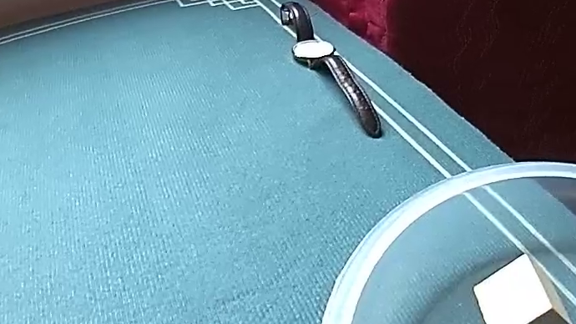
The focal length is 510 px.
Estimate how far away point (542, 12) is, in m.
0.416
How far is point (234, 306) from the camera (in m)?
0.201
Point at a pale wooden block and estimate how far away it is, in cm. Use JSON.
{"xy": [520, 304], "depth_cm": 19.7}
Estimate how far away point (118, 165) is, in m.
0.261
